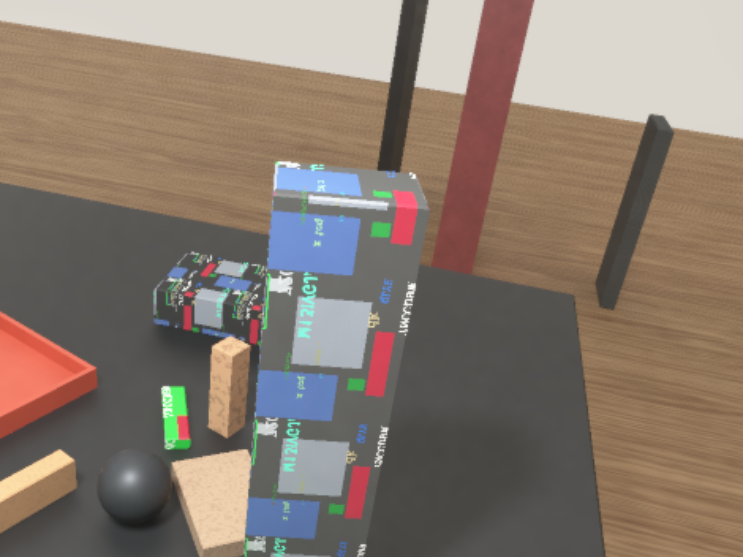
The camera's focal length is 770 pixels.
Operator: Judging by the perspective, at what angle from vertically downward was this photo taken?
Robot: 64 degrees
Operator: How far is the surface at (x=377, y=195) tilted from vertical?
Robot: 89 degrees
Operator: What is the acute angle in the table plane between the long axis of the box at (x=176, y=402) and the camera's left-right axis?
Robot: 74 degrees
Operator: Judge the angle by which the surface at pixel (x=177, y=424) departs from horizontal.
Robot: 0 degrees
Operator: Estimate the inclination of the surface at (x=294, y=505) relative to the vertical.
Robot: 0 degrees
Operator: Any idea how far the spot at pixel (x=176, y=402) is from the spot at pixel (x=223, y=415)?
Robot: 38mm
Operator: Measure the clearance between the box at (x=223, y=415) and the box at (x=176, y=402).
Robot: 12mm
